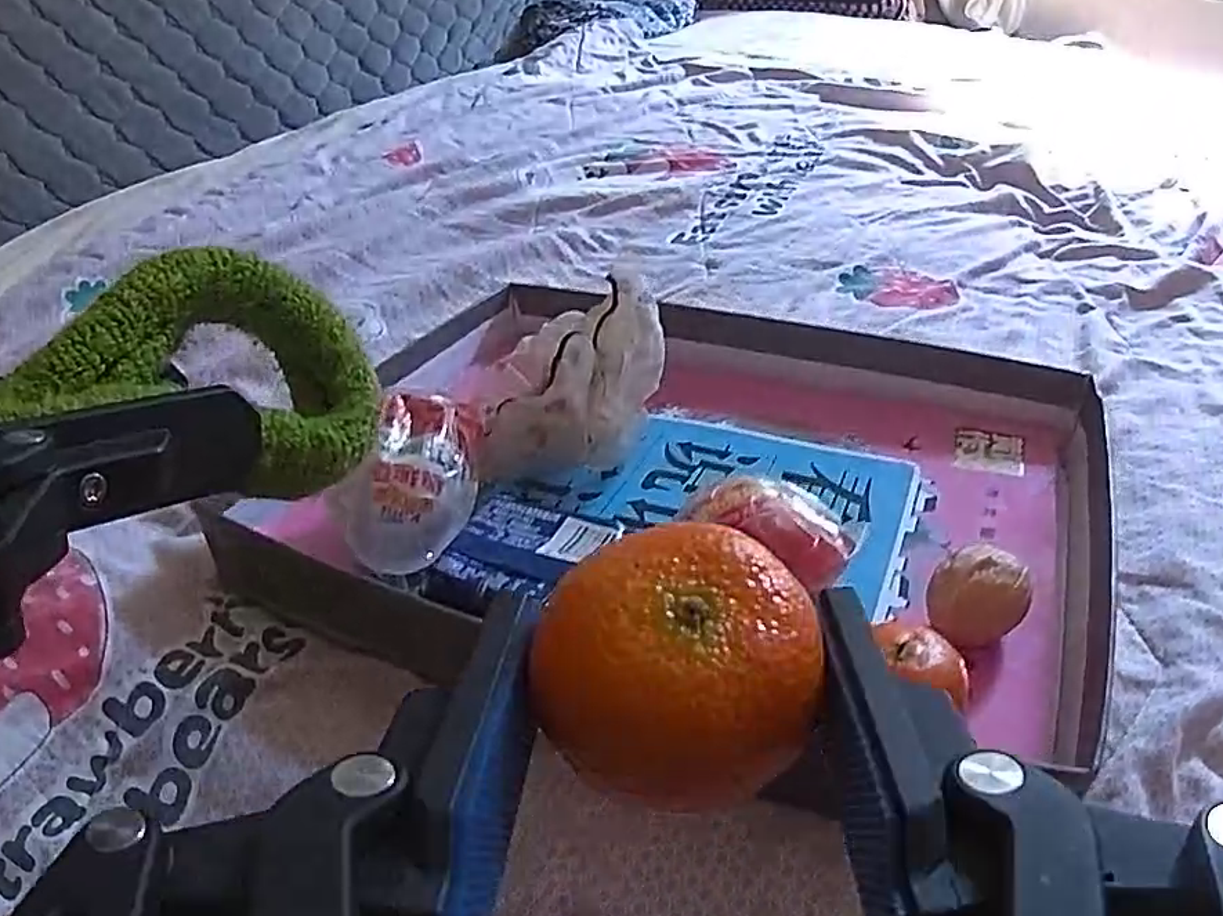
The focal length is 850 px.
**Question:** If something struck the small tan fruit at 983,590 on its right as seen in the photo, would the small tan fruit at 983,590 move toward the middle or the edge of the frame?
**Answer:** the middle

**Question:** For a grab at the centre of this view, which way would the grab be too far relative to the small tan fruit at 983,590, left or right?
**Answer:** left

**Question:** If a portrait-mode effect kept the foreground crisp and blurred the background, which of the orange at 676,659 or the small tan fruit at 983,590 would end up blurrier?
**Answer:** the small tan fruit

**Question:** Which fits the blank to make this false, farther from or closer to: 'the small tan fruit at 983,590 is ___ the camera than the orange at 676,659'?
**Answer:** closer to

